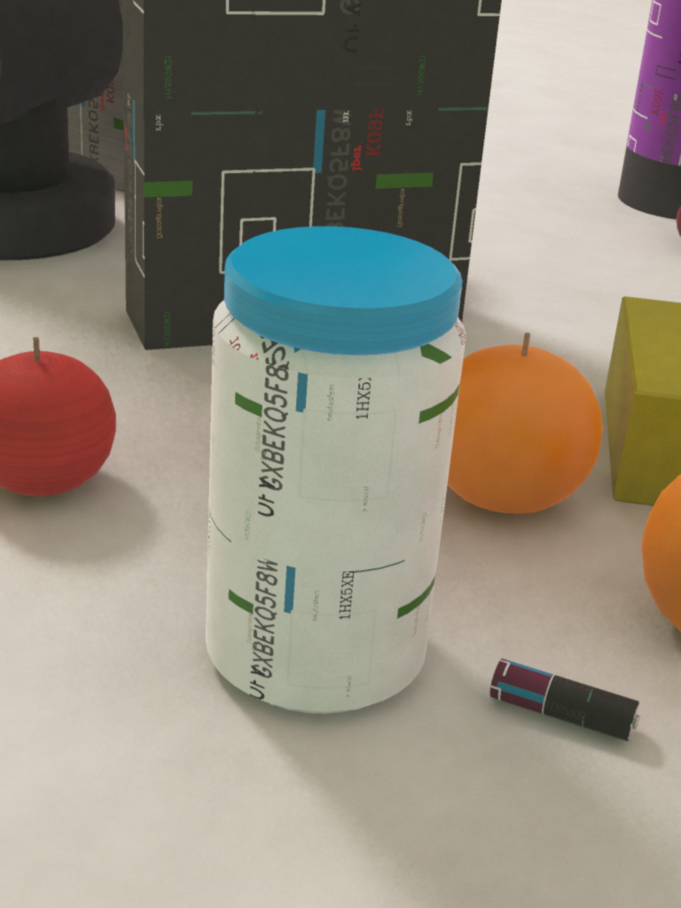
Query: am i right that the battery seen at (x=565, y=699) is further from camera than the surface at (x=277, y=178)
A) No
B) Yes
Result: A
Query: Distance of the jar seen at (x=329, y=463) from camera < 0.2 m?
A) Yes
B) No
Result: B
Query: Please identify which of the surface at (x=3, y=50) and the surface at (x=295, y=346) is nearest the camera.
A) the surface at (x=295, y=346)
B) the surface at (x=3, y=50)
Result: A
